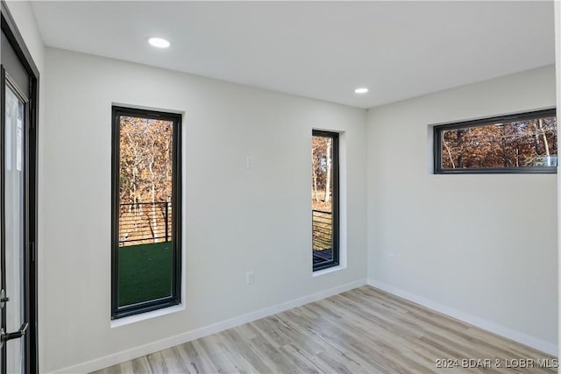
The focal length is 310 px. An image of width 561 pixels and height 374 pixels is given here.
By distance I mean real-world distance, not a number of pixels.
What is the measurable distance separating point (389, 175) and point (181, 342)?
299cm

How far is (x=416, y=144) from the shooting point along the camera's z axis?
3592 mm

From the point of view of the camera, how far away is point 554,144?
2.69m

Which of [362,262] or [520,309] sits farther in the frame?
[362,262]

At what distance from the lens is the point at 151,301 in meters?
2.76

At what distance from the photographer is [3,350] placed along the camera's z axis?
124 cm

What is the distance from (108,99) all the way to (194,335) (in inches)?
84.8

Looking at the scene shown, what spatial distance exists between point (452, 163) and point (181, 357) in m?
3.33

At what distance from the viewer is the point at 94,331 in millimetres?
2371

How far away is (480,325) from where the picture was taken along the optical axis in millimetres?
3068

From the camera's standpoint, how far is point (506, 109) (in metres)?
2.85

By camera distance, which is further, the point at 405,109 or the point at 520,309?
the point at 405,109

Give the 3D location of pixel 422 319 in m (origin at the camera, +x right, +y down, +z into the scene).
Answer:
(1.49, 1.39, 3.22)

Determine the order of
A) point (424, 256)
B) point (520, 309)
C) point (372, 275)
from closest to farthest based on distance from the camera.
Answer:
point (520, 309) → point (424, 256) → point (372, 275)

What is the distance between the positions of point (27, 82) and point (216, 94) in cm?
146

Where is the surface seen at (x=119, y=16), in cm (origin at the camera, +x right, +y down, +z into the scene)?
(-95, -101, 182)

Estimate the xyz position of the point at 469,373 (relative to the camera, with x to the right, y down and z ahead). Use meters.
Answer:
(1.44, 1.42, 2.34)

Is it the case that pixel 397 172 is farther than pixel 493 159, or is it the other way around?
pixel 397 172

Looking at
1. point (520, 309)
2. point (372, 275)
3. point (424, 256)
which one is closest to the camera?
point (520, 309)

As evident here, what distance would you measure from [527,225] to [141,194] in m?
3.43

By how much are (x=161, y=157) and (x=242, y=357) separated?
1.86 metres

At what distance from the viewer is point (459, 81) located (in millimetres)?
2982

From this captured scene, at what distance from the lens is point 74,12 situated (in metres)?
1.78
